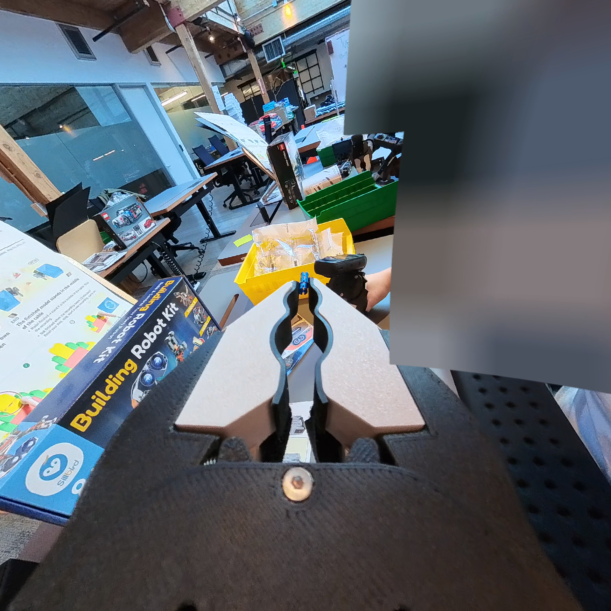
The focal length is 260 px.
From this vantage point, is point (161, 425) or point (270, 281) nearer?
point (161, 425)

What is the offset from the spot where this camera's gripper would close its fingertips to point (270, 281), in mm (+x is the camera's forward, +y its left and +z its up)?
(475, 84, 45)

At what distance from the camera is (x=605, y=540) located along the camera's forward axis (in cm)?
22.3

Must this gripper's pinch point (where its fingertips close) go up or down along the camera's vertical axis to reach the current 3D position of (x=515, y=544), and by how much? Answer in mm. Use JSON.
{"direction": "down", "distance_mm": 57}

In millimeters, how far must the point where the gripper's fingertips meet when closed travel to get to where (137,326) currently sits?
309

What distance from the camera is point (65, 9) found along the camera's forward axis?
13.299 feet

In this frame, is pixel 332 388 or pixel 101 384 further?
pixel 101 384

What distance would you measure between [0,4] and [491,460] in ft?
21.230

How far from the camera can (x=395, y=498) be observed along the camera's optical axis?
48mm

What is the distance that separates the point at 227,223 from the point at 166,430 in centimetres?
431.7

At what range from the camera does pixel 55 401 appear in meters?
0.281

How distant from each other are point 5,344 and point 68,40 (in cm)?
661.6

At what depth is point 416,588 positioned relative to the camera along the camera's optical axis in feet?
0.126

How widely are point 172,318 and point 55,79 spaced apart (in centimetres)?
595.2

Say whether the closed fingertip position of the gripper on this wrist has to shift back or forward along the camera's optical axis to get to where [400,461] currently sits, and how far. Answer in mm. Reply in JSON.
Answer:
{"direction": "back", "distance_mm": 96}

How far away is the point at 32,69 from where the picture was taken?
11.672 feet

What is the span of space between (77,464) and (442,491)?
368 millimetres

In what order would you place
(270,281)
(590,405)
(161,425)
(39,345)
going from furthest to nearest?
(270,281) > (39,345) > (590,405) > (161,425)

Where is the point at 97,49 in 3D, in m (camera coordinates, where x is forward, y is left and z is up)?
(4.543, 3.691, 4.531)

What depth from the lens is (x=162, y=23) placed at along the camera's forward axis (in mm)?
4794

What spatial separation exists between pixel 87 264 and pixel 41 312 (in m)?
1.700

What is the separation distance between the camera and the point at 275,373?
0.079m

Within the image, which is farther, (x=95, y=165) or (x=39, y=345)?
(x=95, y=165)

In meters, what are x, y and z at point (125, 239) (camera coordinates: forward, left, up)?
(1.867, 1.311, 0.483)

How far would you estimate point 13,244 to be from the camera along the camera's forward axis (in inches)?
15.55

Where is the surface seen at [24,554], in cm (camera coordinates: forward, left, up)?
(39.5, 43.3, -38.4)

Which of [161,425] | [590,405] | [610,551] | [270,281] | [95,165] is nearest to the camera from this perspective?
[161,425]
